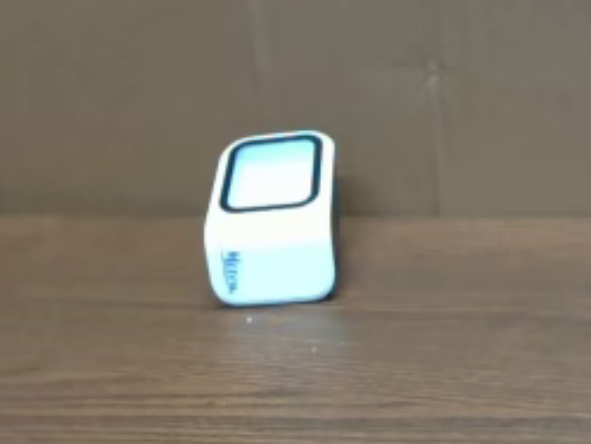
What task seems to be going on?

The robot seems to be approaching a small white device, perhaps to pick it up.

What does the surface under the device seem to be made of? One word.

Wood

Depth reading at the brown cardboard wall seen at (494, 3) in meters? Number only.

0.567

Taking depth into account, what's the distance between the scanner seen at (271, 217) and the brown cardboard wall seen at (494, 3) in meters? Number only.

0.227

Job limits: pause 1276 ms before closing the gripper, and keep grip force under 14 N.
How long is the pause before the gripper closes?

1276 ms

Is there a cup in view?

No, there isn't.

So how far away from us is the scanner seen at (271, 217) in this picture in meters? Number only.

0.531

